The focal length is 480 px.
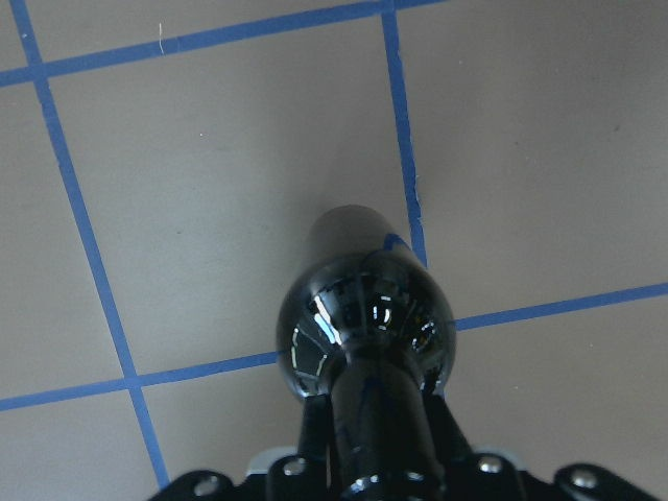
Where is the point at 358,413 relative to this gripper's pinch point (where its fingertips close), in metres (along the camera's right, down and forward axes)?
(-0.006, -0.014, -0.031)

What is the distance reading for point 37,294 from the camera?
36.7 centimetres

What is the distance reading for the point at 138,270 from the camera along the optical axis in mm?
364

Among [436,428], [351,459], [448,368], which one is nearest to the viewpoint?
[351,459]

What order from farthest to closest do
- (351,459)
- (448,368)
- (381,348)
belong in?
1. (448,368)
2. (381,348)
3. (351,459)

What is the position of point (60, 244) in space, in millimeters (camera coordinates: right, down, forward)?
(-207, -4, 358)

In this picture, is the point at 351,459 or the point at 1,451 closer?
the point at 351,459

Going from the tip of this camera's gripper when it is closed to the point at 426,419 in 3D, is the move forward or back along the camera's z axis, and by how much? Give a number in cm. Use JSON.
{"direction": "back", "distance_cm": 1.9}

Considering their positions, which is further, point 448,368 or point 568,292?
point 568,292

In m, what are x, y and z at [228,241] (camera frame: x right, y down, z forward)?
(-0.082, -0.006, 0.360)

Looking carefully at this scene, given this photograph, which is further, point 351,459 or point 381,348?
point 381,348

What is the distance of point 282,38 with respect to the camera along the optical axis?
1.068ft

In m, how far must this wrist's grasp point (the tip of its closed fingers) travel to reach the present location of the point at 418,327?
0.038

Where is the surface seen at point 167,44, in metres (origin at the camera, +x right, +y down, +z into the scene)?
(-0.115, -0.138, 0.325)

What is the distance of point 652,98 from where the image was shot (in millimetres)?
342

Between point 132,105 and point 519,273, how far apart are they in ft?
1.013

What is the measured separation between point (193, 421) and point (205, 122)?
0.239 meters

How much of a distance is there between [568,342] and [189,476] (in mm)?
357

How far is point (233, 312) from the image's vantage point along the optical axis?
375 mm

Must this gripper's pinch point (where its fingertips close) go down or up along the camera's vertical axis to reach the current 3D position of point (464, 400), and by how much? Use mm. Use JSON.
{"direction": "down", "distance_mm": 66}

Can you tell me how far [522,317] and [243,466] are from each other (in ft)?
0.860

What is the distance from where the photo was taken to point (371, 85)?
1.098 feet

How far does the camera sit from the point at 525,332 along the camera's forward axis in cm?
38.5

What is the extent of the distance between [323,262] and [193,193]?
19.3cm

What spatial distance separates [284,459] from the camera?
0.115m

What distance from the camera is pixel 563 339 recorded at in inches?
15.27

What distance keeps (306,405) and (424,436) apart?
0.042 m
